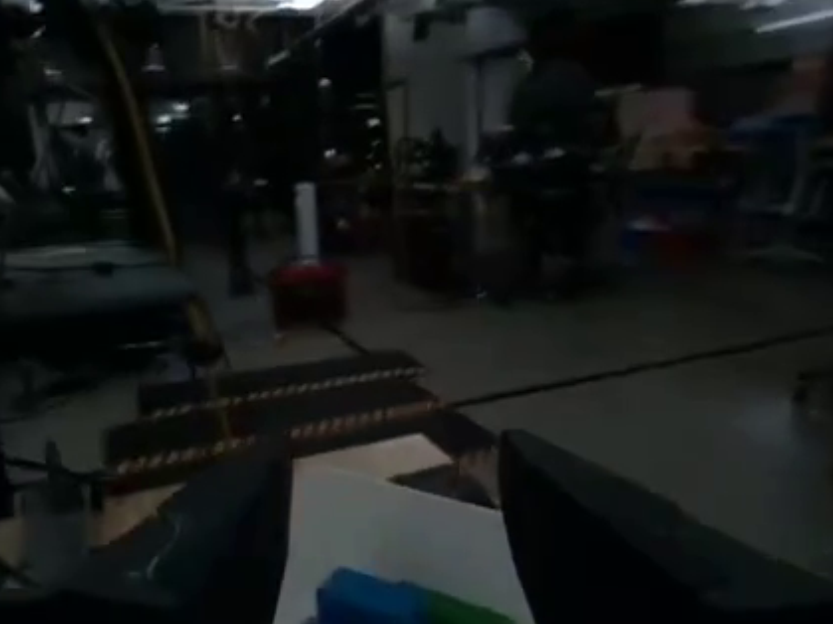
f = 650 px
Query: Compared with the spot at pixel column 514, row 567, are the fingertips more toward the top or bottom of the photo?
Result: top
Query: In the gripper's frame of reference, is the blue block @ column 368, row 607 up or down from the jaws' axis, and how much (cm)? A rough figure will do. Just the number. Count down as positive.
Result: 22
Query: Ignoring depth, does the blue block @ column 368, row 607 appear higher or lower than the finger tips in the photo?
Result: lower
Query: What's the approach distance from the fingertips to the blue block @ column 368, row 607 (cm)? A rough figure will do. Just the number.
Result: 20
